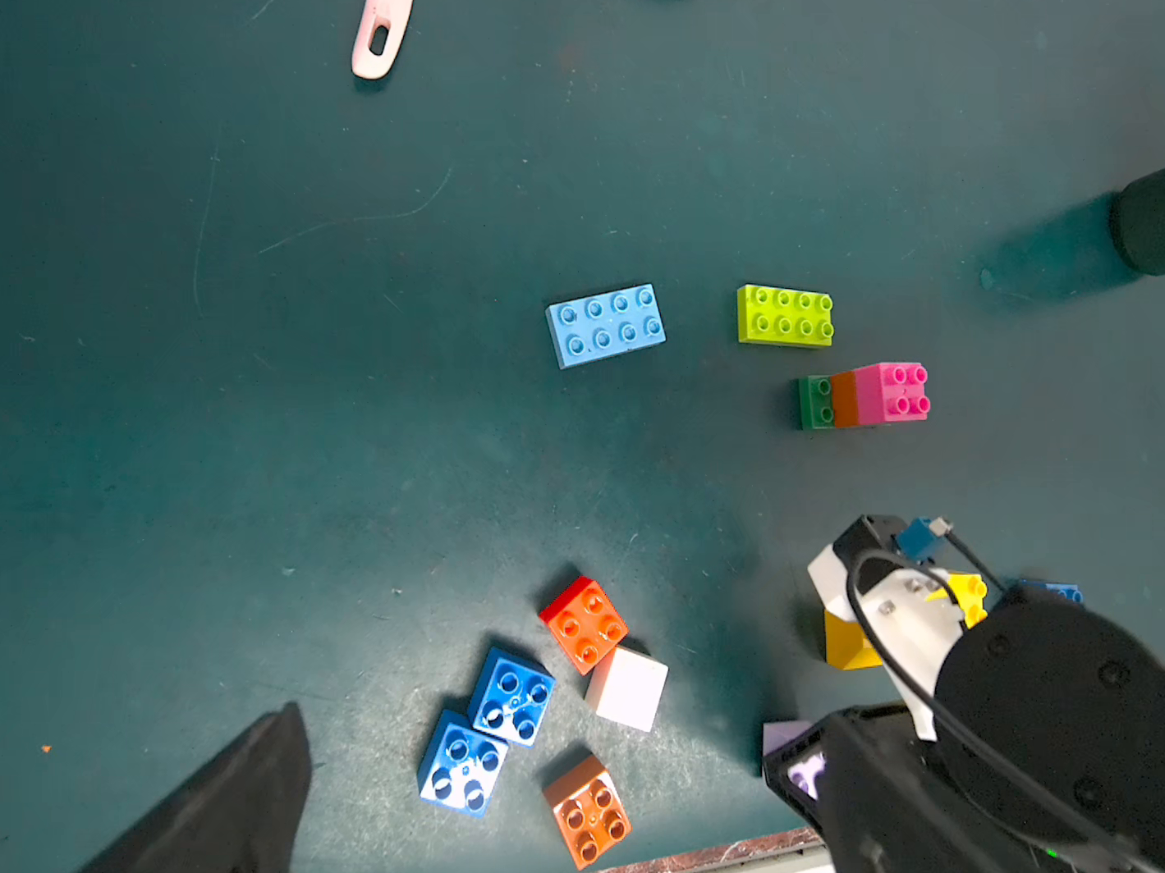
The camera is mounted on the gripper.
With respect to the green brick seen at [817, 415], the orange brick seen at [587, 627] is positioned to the left in the frame.
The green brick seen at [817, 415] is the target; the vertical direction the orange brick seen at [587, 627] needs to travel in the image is up.
